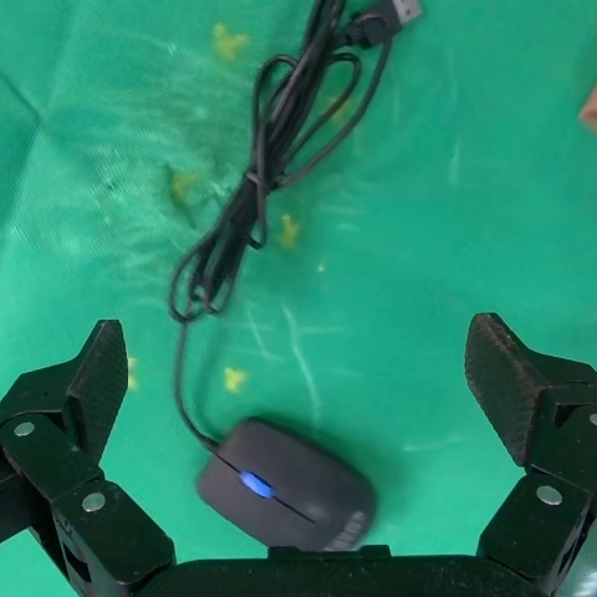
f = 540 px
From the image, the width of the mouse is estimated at 2.5 inches.
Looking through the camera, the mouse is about 11.5 inches away.
